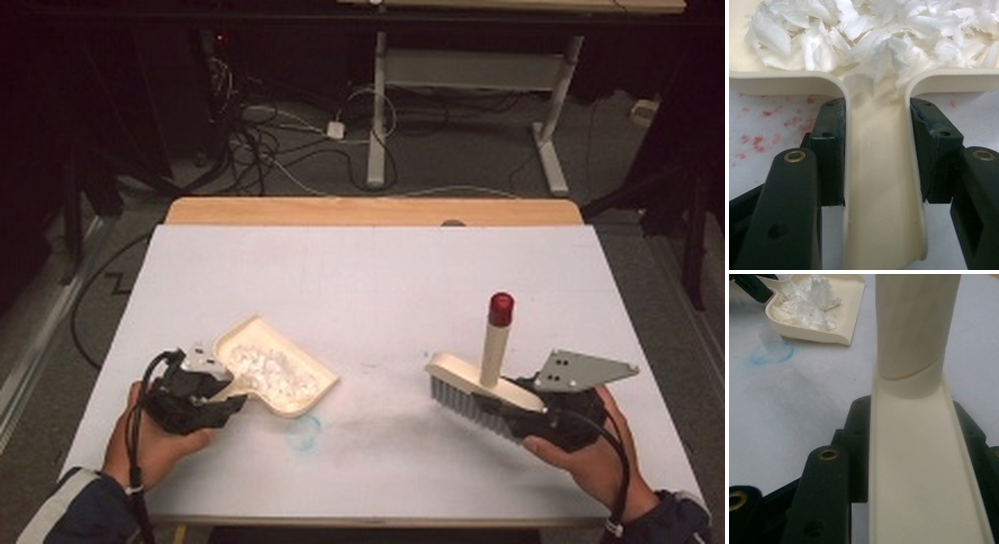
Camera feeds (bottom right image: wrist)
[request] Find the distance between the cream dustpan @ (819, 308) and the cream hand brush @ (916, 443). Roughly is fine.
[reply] ~30 centimetres
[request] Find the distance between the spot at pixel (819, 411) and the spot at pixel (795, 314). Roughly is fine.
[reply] ~16 centimetres
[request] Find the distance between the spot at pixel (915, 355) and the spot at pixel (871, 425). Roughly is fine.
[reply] ~3 centimetres
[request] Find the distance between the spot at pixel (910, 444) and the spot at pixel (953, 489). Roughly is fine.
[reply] ~2 centimetres
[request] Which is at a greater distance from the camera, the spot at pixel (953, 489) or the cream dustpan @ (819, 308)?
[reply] the cream dustpan @ (819, 308)
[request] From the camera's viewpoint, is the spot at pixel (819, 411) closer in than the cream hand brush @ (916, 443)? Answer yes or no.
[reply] no
